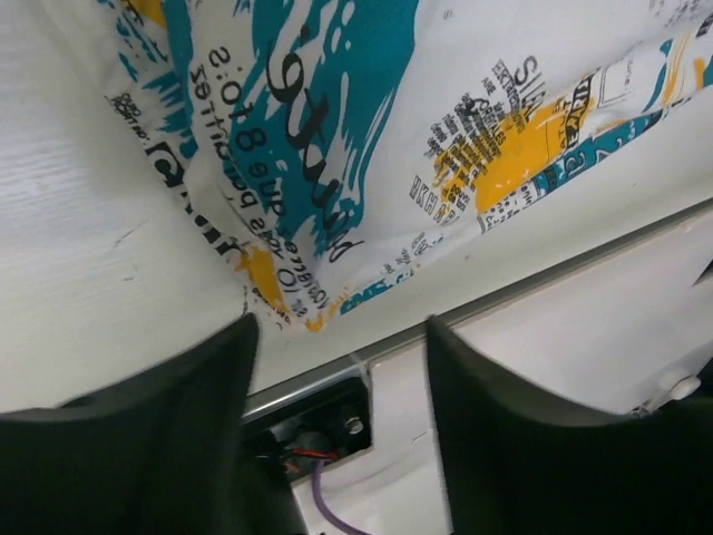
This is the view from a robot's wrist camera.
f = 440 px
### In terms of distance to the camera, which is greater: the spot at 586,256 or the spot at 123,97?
the spot at 586,256

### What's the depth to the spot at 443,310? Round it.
30 cm

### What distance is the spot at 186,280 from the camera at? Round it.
19 cm

